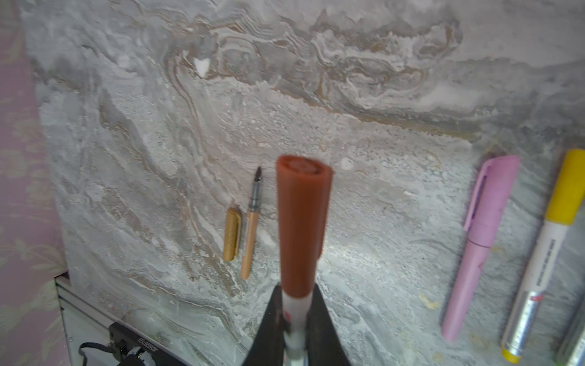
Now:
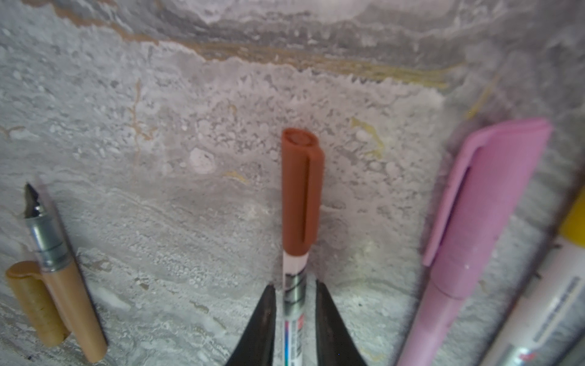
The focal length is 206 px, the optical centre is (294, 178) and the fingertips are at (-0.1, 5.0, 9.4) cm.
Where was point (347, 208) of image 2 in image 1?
[420, 194]
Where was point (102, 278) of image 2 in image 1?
[267, 223]
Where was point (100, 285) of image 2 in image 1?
[263, 228]
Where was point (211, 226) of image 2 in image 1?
[341, 198]
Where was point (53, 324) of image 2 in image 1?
[232, 247]
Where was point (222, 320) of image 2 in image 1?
[330, 261]
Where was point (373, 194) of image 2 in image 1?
[435, 187]
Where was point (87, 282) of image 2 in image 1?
[257, 225]
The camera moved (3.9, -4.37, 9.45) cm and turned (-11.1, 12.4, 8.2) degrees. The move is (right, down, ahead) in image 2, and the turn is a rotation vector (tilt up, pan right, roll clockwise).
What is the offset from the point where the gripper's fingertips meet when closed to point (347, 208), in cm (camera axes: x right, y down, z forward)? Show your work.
Match in image 1: (420, 194)
Lens distortion: small
With the camera's turn undone = (420, 194) rotated by (11.1, -12.4, -8.2) degrees = (364, 141)
Shift in y = 141 - 208 = -67 px
Pixels from centre = 141 - 178 = -37 px
Depth = (focal length * move down - pixels from centre * move ahead) / shift = (206 * (-4.37) - (-37) * 9.45) / (-67) = (-900.22 - (-349.65)) / (-67) = -550.57 / (-67) = 8.2 cm
Right of the camera = (x - centre x) * depth / focal length = (347 - 294) * 8.2 / 206 = 2.1 cm
Down from the camera = (y - centre y) * depth / focal length = (208 - 178) * 8.2 / 206 = 1.2 cm
Offset = (right, down, depth) - fingertips = (2.1, 1.2, 8.2) - (-0.1, 5.0, 9.4) = (2.2, -3.8, -1.2) cm
Between the fingers? no
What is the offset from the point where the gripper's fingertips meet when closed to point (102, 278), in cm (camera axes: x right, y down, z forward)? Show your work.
Match in image 1: (267, 223)
Lens distortion: small
With the camera's turn undone = (267, 223) rotated by (11.1, -12.4, -8.2) degrees = (225, 190)
Shift in x = 225 - 102 = 123 px
Pixels from centre = 225 - 294 = -69 px
Depth = (focal length * move right - pixels from centre * move ahead) / shift = (206 * 3.9 - (-69) * 9.45) / 123 = (803.4 - (-652.05)) / 123 = 1455.45 / 123 = 11.8 cm
Right of the camera ~ -11.0 cm
Down from the camera ~ 5.4 cm
Offset = (right, down, depth) - fingertips = (-11.0, 5.4, 11.8) - (-0.1, 5.0, 9.4) = (-10.9, 0.4, 2.4) cm
Between the fingers? no
